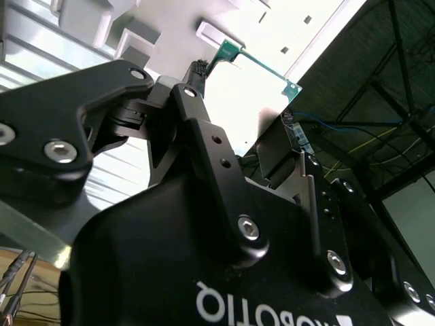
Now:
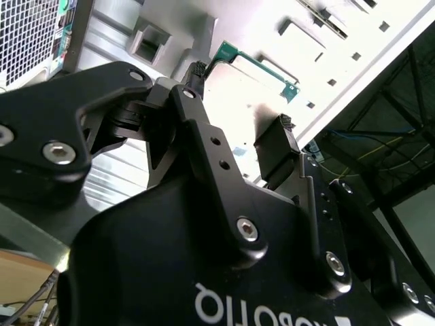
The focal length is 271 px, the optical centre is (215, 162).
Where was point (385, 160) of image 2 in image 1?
[376, 154]
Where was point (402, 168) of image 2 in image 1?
[393, 162]
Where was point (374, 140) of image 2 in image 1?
[365, 132]
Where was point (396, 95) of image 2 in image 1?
[386, 85]
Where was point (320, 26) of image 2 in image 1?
out of view
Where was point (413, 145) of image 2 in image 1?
[405, 137]
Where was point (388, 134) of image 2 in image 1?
[376, 124]
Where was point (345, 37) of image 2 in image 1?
out of view
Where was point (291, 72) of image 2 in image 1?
[237, 35]
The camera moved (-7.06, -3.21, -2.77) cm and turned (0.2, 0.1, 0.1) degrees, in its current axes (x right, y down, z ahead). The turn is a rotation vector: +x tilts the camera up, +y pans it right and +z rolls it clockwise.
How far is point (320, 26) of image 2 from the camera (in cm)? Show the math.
Match in image 1: out of view, so can't triangulate
Estimated depth ≈ 29.3 cm
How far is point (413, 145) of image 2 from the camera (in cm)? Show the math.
Match in image 1: (405, 137)
Lens distortion: small
Without the rotation = (405, 137) rotated by (-0.2, -0.1, -0.1) degrees = (404, 138)
Parallax in x = 404 - 413 = -9 px, too small to triangulate
Estimated depth ≈ 143.4 cm
